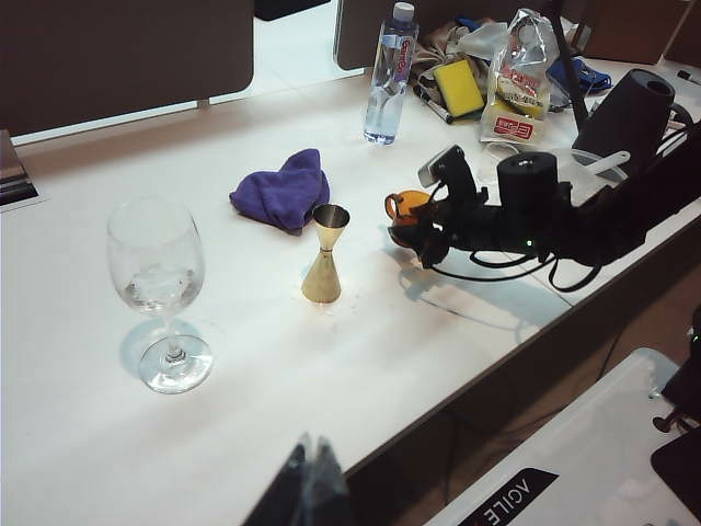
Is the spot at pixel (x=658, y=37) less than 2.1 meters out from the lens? yep
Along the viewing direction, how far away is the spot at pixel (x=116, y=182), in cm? The range from the camera to the spot at pixel (x=116, y=182) is 75 centimeters.
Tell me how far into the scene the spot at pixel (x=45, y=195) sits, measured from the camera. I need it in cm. Relative to the camera, the spot at pixel (x=45, y=195) sits at a depth of 71 centimeters.
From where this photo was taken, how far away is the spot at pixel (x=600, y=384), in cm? The spot at pixel (x=600, y=384) lies at roughly 62 centimeters from the camera.
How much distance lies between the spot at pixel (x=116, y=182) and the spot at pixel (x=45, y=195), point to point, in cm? A string stretched from the spot at pixel (x=116, y=182) to the spot at pixel (x=45, y=195) would measure 9 centimeters.
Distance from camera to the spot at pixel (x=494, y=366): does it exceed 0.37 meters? yep
